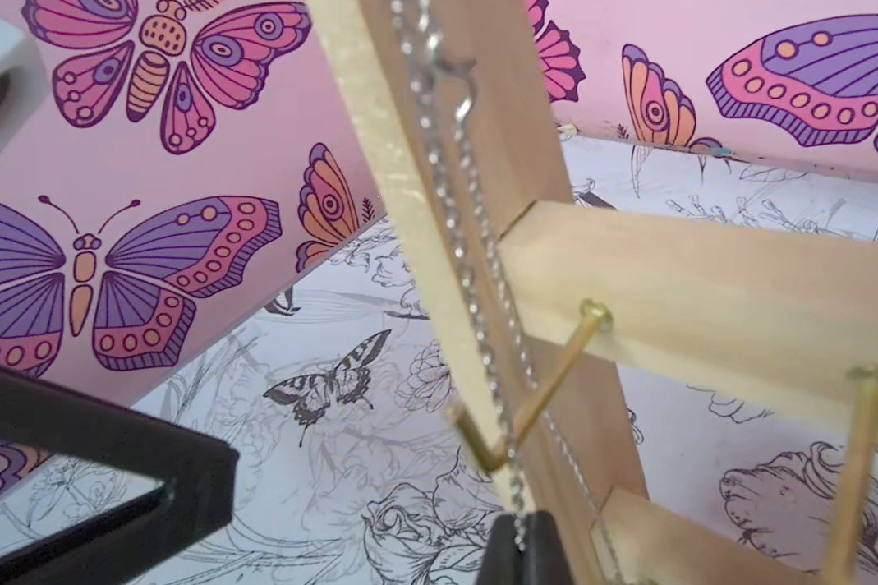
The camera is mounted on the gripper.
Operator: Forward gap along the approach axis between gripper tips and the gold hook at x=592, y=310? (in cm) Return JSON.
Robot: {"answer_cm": 1.4}
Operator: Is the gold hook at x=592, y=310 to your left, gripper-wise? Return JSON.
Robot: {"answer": false}
